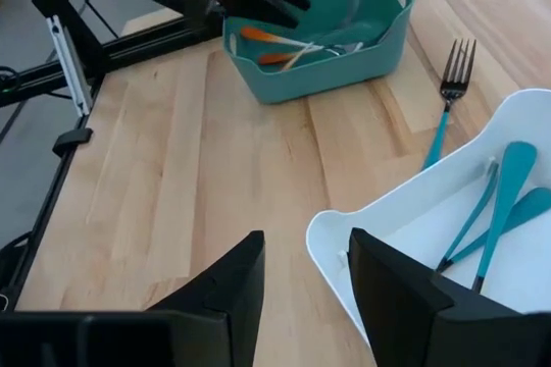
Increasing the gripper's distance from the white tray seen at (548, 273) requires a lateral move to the left.
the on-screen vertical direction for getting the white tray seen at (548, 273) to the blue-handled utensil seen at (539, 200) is up
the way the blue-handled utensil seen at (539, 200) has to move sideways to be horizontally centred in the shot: left.
